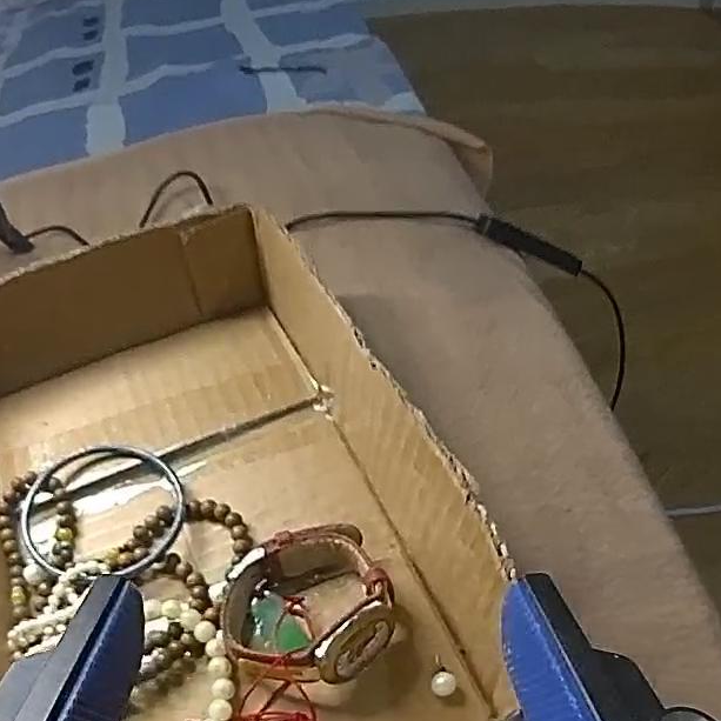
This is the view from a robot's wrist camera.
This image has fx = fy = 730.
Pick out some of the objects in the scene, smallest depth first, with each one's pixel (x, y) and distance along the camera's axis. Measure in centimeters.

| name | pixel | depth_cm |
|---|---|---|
| green jade pendant | [271, 626] | 24.5 |
| wristwatch | [288, 562] | 25.9 |

